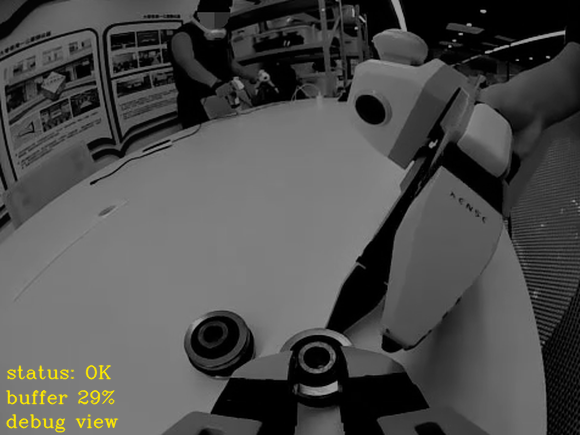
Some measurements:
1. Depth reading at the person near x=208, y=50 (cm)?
The person near x=208, y=50 has a depth from the camera of 121.2 cm.
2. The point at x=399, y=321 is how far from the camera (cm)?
The camera is separated from the point at x=399, y=321 by 6.7 cm.
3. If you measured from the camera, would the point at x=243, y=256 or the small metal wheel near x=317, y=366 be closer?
Of the point at x=243, y=256 and the small metal wheel near x=317, y=366, the lower depth value goes to the small metal wheel near x=317, y=366.
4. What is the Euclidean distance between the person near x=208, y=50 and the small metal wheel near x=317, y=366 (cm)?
A straight line from the person near x=208, y=50 to the small metal wheel near x=317, y=366 would be 158.8 cm long.
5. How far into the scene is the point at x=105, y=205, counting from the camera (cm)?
From where the picture was taken, the point at x=105, y=205 is about 42.9 cm away.
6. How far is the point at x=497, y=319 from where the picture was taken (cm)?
From the look of it, the point at x=497, y=319 is 12.4 cm from the camera.
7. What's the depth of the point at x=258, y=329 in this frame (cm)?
Along the camera's viewing axis, the point at x=258, y=329 is 15.8 cm out.
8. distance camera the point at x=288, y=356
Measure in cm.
The camera sees the point at x=288, y=356 at a depth of 10.1 cm.
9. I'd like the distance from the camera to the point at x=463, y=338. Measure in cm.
The distance from the camera to the point at x=463, y=338 is 12.1 cm.
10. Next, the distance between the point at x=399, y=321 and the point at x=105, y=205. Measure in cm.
The point at x=399, y=321 and the point at x=105, y=205 are 54.9 cm apart.
